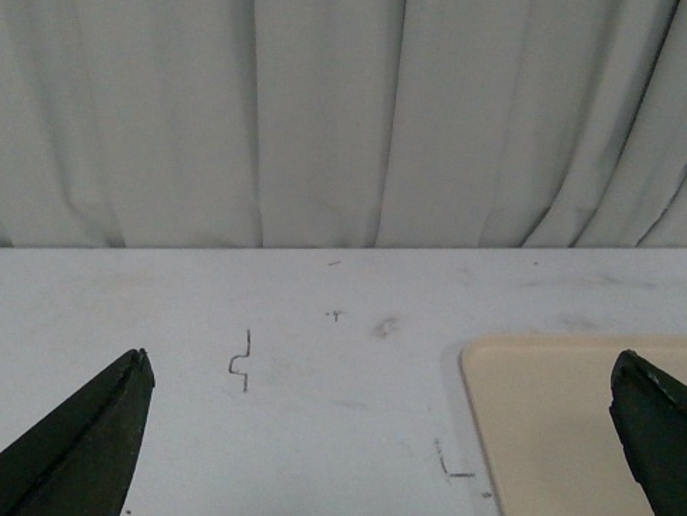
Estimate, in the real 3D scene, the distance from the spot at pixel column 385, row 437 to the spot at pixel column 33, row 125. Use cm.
39.0
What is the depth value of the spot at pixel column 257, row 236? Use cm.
57.8
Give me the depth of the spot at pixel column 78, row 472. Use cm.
7.5
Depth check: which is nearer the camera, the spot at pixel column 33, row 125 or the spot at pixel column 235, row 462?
spot at pixel column 235, row 462
